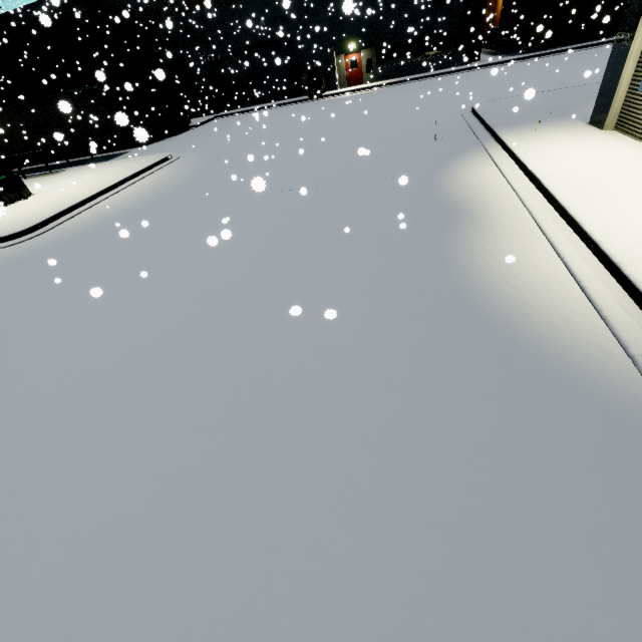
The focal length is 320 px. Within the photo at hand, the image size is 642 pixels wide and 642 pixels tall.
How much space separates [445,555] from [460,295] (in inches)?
132

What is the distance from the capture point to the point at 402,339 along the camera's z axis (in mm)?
4293

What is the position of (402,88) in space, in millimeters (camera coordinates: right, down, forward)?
(6148, -17464, 24141)

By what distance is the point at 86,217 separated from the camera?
467 inches

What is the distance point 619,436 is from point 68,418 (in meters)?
6.18

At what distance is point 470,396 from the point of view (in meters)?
3.46

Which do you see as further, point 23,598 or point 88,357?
point 88,357

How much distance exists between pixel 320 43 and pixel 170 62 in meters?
14.8

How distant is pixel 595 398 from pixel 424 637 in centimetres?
266

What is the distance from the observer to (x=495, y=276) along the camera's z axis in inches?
195

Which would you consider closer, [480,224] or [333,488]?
[333,488]

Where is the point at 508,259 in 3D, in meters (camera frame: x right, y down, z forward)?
(2.78, -0.92, 4.77)

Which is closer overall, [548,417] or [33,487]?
[548,417]

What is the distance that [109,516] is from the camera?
3146 millimetres

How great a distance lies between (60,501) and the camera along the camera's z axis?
11.0ft

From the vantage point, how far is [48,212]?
12359 millimetres

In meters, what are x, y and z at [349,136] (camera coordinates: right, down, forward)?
(1.29, -8.33, 14.53)

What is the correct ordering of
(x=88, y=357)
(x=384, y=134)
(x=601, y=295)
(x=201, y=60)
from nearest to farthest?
(x=601, y=295) → (x=88, y=357) → (x=384, y=134) → (x=201, y=60)

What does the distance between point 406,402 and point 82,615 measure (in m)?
3.35

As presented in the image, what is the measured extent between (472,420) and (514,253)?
3.44m

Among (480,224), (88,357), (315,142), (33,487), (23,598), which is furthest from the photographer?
(315,142)

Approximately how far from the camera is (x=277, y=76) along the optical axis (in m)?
30.2

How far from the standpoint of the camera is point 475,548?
2.46 m
